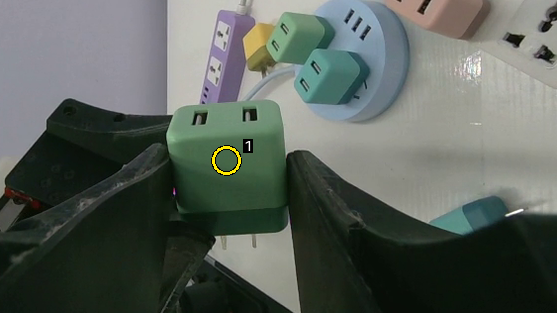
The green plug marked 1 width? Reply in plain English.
It measures about 0.037 m.

